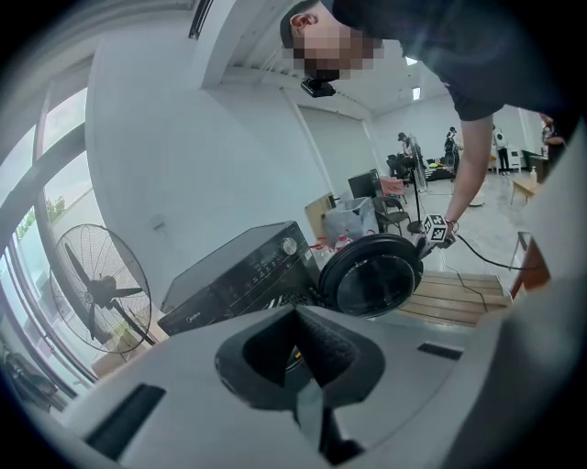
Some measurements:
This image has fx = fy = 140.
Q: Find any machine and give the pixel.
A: 239,274
